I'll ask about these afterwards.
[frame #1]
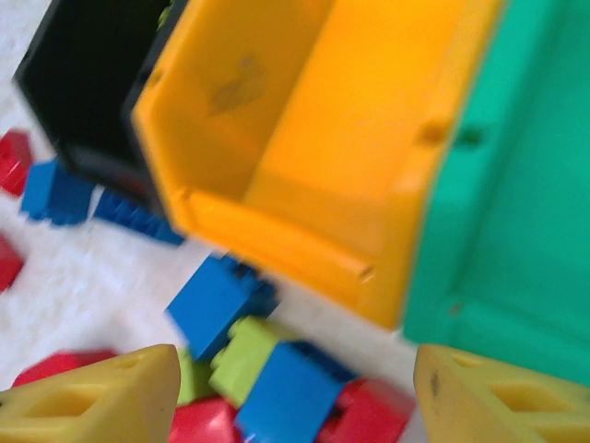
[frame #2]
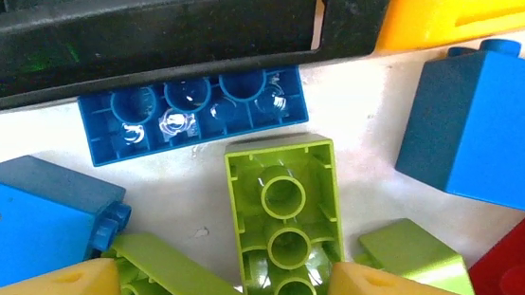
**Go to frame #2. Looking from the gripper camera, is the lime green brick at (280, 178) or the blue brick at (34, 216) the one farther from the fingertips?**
The blue brick

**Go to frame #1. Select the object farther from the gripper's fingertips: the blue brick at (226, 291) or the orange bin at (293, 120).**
The orange bin

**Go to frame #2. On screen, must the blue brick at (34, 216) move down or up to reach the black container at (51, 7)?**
Up

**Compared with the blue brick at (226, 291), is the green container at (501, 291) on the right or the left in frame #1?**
Right

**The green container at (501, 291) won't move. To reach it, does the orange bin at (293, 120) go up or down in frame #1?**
Down

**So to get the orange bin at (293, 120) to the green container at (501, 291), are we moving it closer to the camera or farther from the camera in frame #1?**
Closer

